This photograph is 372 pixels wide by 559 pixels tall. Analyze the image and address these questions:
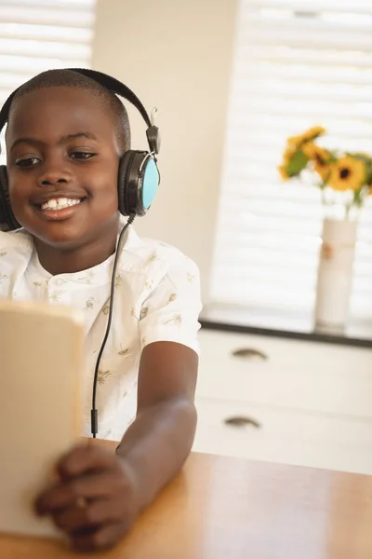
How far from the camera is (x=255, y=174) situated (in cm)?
264

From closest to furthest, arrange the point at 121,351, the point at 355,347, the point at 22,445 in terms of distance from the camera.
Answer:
the point at 22,445
the point at 121,351
the point at 355,347

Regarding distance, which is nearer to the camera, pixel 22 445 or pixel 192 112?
pixel 22 445

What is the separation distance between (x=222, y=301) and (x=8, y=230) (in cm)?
153

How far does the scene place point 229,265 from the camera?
8.80ft

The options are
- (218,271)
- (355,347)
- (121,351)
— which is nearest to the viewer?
(121,351)

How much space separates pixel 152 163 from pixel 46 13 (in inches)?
68.1

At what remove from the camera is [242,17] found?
2574 millimetres

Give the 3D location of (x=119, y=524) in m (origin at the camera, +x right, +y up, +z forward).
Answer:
(-0.05, -0.18, 0.55)

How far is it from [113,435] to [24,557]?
58 centimetres

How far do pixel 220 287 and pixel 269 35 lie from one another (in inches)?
34.0

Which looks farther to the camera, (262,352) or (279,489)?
(262,352)

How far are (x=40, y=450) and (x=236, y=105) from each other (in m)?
2.25

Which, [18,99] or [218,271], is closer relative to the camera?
[18,99]

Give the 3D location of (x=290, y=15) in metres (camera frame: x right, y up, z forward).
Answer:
(0.35, 0.88, 2.57)

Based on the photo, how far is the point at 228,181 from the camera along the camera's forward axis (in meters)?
2.66

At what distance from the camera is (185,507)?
656 mm

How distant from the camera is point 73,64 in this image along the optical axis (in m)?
2.71

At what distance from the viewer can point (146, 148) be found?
2.53m

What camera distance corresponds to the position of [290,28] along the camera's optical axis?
257cm

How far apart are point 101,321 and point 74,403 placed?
65cm

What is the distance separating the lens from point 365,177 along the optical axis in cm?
222

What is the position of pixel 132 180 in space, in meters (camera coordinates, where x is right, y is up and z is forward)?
(-0.08, 0.15, 1.14)
